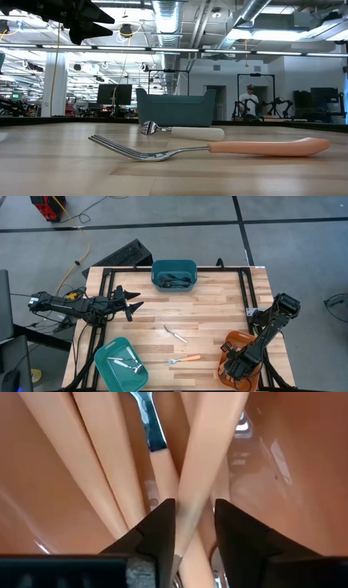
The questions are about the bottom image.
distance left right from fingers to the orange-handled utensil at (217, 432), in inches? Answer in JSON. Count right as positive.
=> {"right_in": 0.3}
